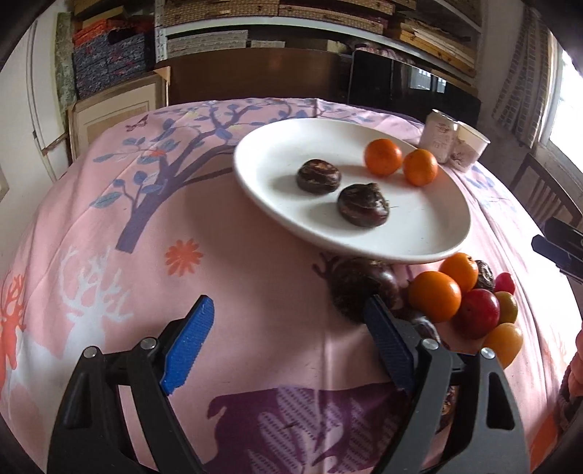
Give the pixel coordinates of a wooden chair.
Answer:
[543, 193]

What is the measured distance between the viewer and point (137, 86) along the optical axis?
69.0 centimetres

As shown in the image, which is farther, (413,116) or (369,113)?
(413,116)

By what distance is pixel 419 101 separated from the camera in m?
0.887

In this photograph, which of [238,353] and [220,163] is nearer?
[238,353]

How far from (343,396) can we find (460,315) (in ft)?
0.341

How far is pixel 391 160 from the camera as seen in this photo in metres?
0.223

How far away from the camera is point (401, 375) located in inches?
2.58

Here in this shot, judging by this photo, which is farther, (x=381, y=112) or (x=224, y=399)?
(x=381, y=112)

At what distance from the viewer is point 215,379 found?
10.5 cm

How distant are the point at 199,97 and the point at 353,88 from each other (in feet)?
2.417

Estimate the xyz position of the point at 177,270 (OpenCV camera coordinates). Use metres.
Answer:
(-0.081, 0.022, 0.149)

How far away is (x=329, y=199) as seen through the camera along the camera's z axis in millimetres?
207

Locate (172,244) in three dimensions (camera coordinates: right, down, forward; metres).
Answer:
(-0.093, 0.004, 0.164)

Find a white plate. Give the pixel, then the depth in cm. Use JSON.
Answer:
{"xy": [277, 197], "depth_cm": 19.8}

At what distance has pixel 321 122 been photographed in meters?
0.290

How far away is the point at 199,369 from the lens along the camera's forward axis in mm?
107

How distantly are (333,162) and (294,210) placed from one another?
111mm

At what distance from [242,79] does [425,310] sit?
1.116m
